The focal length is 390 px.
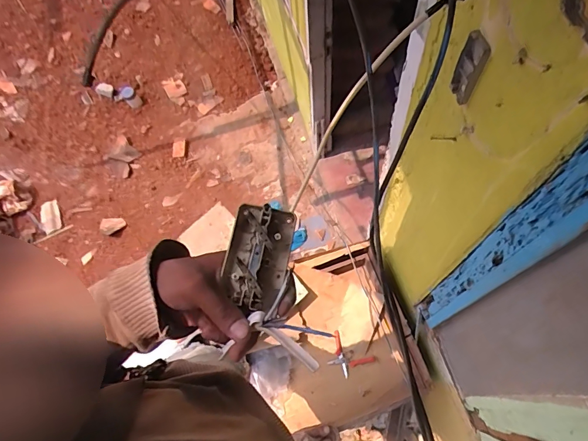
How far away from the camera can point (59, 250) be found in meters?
2.487

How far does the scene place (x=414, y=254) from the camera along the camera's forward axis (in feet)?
4.039

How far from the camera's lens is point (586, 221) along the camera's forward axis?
47.6 centimetres

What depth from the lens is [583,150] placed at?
0.459 meters

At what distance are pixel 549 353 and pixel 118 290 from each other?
0.736m

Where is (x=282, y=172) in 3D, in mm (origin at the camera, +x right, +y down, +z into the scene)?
(-71, -320, 2620)

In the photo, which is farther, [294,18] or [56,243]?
[56,243]

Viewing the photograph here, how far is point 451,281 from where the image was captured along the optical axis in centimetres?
98.9

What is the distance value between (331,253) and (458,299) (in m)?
0.555

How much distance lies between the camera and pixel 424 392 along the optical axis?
51.07 inches

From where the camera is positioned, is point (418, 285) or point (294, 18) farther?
point (294, 18)

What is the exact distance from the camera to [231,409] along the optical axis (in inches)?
20.97

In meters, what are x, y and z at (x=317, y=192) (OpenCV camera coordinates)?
(0.153, -0.179, 2.470)

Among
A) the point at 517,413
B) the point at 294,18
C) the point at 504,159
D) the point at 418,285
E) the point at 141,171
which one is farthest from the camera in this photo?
the point at 141,171

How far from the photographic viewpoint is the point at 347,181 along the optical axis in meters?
2.482

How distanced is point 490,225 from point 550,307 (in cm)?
17.4

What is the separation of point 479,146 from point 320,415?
1095mm

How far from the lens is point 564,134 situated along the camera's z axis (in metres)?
0.467

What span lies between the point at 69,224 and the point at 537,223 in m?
2.574

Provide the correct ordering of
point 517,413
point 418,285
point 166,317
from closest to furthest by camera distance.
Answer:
point 166,317 → point 517,413 → point 418,285

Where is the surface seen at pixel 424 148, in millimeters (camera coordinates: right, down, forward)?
(295, -163, 865)

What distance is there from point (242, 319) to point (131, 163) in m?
2.612
